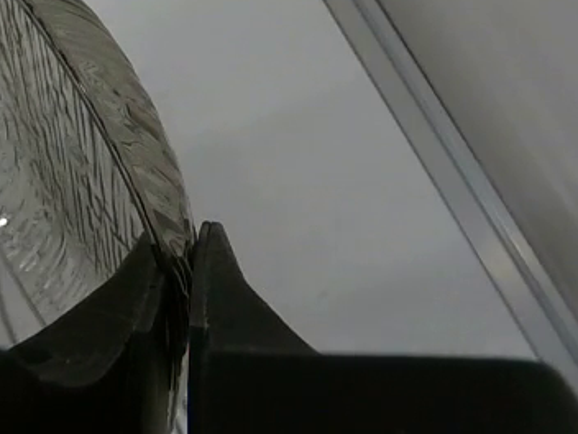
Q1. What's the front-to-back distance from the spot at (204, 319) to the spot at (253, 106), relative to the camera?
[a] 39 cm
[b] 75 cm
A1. [a]

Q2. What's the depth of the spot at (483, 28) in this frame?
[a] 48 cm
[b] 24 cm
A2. [a]

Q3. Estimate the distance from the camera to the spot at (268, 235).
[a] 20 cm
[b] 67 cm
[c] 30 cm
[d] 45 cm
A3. [d]

